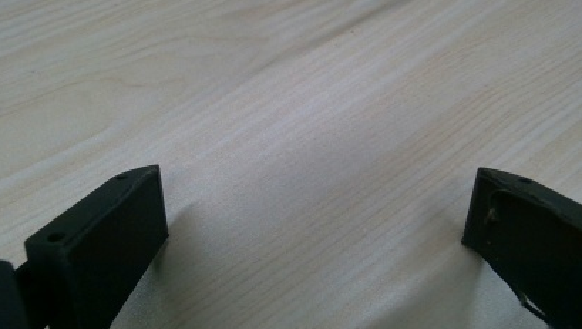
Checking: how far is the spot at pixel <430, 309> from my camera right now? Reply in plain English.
That's 9.5 centimetres.

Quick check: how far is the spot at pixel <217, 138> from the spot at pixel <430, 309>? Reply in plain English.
They're about 9.2 centimetres apart.

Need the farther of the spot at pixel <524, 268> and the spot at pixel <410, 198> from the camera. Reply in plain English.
Looks like the spot at pixel <410, 198>.

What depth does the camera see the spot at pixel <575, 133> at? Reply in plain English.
Approximately 12.0 centimetres.

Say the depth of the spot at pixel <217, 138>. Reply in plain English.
Maybe 11.6 centimetres.

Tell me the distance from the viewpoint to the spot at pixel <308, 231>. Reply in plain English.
Looks like 10.3 centimetres.

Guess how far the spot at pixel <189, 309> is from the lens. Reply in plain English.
Estimated at 9.4 centimetres.

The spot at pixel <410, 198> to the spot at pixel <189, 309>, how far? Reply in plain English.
The distance is about 8.1 centimetres.

